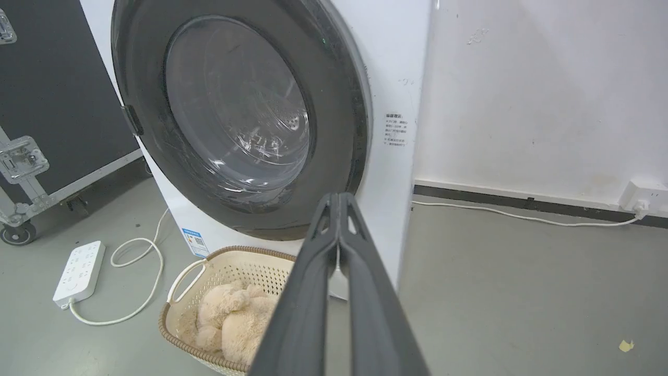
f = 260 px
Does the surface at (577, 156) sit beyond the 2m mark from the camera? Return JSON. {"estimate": false}
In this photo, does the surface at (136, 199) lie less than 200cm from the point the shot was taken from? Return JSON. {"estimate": true}
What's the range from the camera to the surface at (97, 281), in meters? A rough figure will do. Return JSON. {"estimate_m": 0.76}
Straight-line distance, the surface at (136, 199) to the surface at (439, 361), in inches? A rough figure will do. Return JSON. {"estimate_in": 52}
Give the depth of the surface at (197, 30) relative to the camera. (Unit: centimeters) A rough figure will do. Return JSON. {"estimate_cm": 39}
